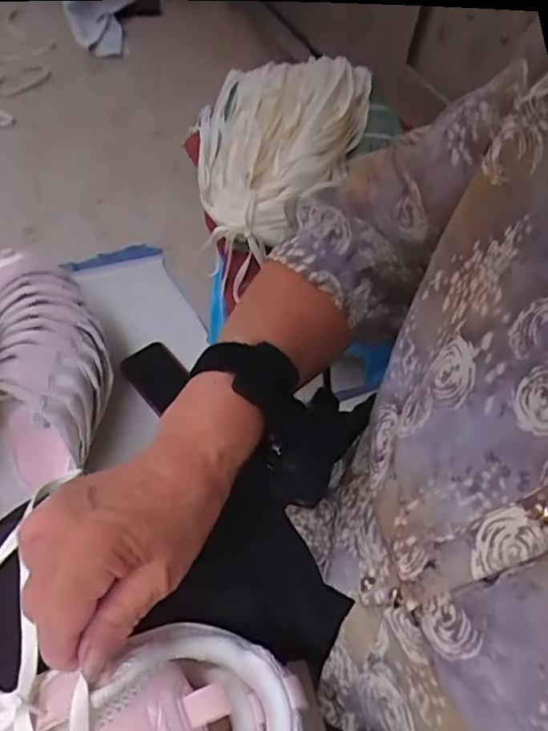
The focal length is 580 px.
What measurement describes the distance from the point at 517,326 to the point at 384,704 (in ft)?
0.708

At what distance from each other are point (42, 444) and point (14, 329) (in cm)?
16.6

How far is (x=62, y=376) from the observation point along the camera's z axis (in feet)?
2.488

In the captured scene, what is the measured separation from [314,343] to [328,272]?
0.042m

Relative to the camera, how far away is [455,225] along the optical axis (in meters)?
0.281

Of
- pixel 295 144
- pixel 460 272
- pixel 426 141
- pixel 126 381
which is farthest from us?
pixel 126 381

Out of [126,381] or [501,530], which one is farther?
[126,381]

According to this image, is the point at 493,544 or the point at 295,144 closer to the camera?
the point at 493,544

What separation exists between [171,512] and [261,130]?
56.2cm

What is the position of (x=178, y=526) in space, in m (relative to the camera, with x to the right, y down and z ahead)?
(-0.045, 0.075, 0.271)

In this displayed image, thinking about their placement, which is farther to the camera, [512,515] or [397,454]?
[397,454]

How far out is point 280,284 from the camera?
335mm

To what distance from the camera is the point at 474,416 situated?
25.3 cm

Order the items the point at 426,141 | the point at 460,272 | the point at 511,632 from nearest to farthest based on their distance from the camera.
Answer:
the point at 511,632, the point at 460,272, the point at 426,141

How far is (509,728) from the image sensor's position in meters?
0.221

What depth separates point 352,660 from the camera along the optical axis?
1.081 feet

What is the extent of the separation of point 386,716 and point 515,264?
24.7cm

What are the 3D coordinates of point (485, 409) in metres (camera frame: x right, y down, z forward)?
(0.091, 0.019, 0.250)

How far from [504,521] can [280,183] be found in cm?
51.9

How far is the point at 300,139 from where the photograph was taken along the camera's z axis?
0.696 metres

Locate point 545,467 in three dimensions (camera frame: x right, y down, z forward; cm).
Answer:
(10.3, 3.9, 22.2)

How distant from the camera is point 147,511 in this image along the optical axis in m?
0.267

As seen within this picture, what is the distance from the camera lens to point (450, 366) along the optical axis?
0.261m
